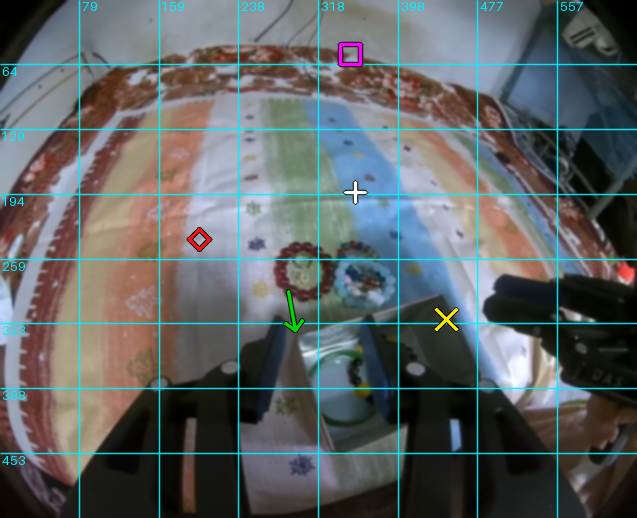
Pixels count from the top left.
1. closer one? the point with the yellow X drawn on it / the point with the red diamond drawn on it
the point with the yellow X drawn on it
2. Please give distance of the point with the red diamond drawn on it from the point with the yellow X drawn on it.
27.9 cm
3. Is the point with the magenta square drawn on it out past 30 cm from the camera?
yes
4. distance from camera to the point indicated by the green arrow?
23.6 cm
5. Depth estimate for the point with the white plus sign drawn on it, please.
36.4 cm
